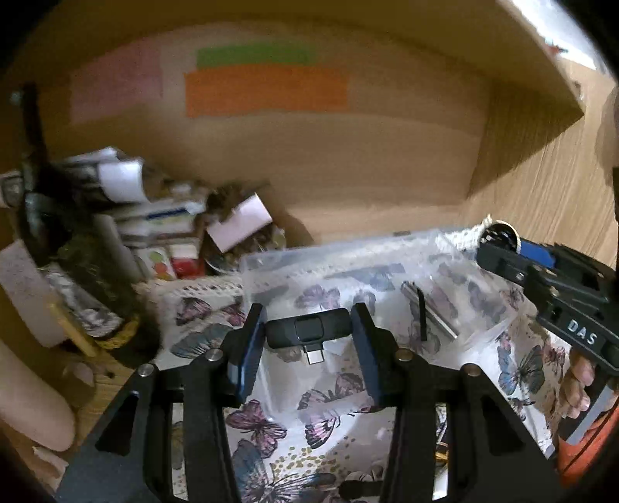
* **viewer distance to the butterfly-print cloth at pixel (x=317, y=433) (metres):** 0.160
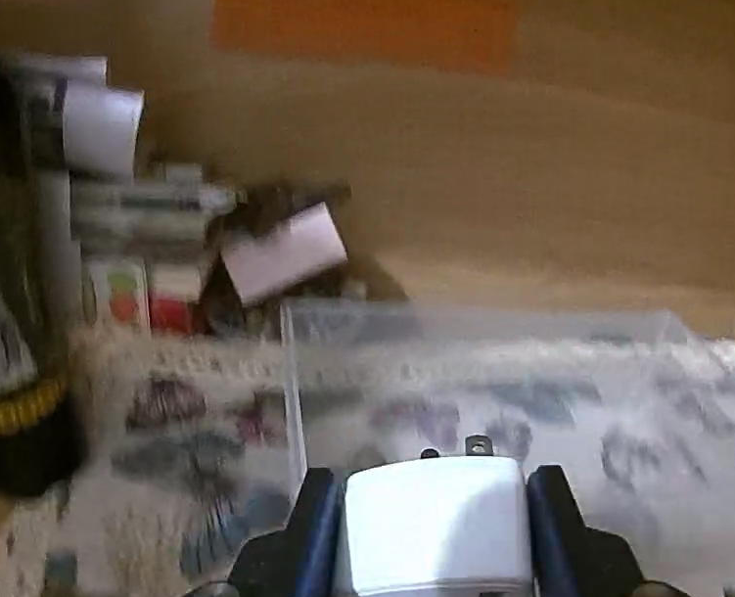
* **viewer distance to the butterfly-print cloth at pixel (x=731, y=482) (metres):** 0.325
